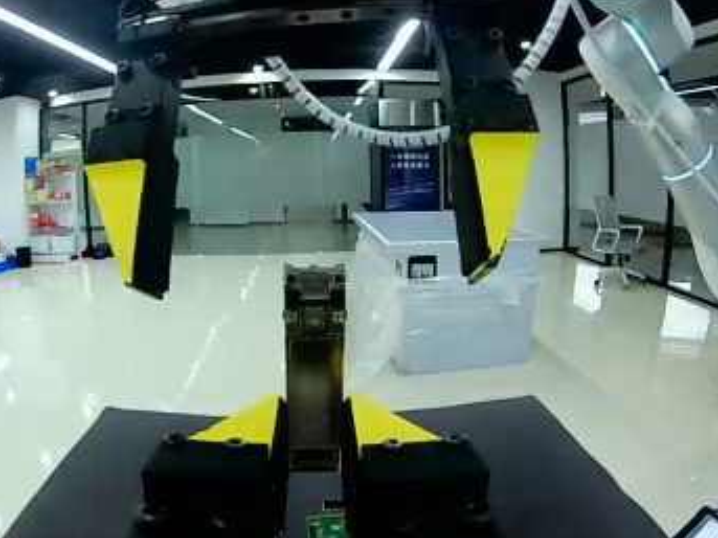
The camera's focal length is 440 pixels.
what is distance between the spot at <28, 229> and the module at <315, 335>
Use m. Tell me briefly.
A string stretched from the spot at <28, 229> to the module at <315, 335> would measure 6.15 meters.
Depth estimate for the module at <315, 335>, please. Use m. Tell me briefly.
The camera sees the module at <315, 335> at a depth of 0.13 meters.
what is distance of the spot at <505, 114> to the camera
Use m. Tell me briefly.
From the viewpoint of this photo, the spot at <505, 114> is 0.12 meters away.
